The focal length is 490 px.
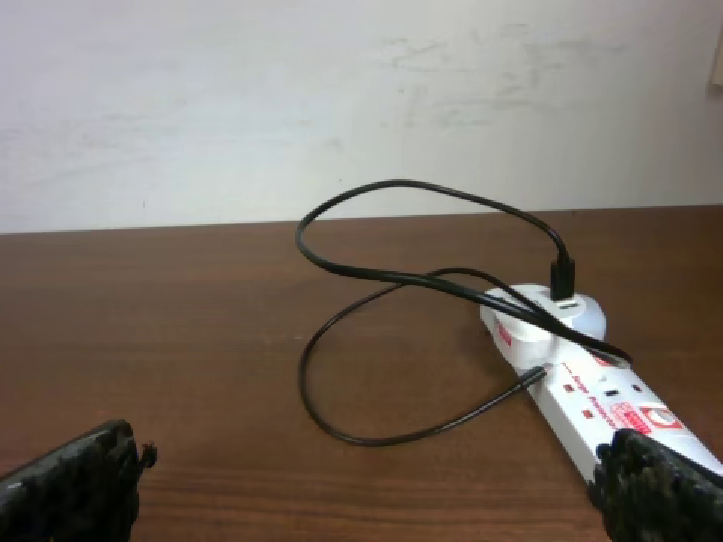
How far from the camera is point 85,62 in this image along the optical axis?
0.57m

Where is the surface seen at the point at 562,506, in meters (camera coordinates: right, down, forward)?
(0.109, 0.128, 0.260)

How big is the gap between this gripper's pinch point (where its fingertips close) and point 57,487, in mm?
52

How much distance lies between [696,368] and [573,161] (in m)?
0.31

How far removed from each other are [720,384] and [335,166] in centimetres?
44.2

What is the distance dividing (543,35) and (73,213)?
62.4 centimetres

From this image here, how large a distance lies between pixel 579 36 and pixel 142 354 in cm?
53.3

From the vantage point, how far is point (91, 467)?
0.08 metres

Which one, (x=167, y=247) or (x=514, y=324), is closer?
(x=514, y=324)

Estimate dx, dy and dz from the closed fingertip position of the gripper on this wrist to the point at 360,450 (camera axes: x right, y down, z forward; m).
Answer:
(-0.003, 0.078, 0.212)

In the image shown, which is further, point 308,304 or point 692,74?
point 692,74

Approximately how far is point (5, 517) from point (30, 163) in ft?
2.31

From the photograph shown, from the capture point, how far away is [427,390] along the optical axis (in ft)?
1.15

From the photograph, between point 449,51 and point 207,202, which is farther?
point 207,202

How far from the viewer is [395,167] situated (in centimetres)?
59.5

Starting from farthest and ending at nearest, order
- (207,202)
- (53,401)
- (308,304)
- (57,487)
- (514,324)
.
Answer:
(207,202)
(308,304)
(53,401)
(514,324)
(57,487)

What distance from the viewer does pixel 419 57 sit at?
53.4 cm

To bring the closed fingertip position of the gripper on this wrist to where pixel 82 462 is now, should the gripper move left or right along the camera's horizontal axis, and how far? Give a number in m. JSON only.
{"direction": "left", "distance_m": 0.047}

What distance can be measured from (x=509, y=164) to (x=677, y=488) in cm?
55.0

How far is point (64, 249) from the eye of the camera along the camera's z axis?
2.066 ft

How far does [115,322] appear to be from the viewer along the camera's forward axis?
0.47 meters

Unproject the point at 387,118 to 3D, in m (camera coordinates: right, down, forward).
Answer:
(0.031, -0.178, 0.568)

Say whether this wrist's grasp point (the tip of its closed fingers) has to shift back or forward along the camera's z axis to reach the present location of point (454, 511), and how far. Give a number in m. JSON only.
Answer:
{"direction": "forward", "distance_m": 0.170}

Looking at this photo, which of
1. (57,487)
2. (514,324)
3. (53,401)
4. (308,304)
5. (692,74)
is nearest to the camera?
(57,487)

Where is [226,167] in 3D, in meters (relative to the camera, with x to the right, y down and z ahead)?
(-0.167, -0.129, 0.614)

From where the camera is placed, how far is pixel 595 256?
49.4cm

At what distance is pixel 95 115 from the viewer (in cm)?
59.6
